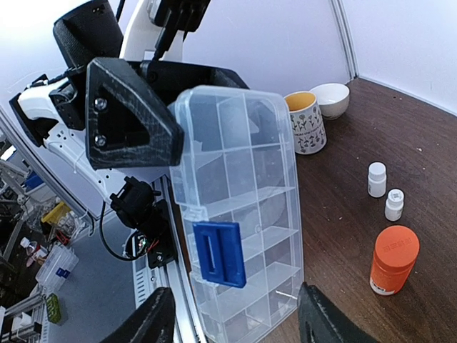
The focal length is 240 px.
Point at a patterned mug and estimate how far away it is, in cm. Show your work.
Pixel: (310, 137)
Endpoints: (300, 91), (312, 153)
Apparent span = √((312 - 300)² + (153 - 91)²) = 63 px
Real span ≈ 14.0 cm
Depth = focal length × real span / apparent span = 240 × 14.0 / 63 = 53.3 cm
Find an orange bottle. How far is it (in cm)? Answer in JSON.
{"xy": [397, 244], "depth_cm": 20.9}
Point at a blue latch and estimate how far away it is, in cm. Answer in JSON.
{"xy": [218, 239], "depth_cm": 8.4}
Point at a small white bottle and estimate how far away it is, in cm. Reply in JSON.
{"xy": [376, 169], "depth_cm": 34.8}
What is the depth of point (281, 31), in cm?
61.4
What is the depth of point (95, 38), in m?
0.167
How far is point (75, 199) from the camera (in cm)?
63.9
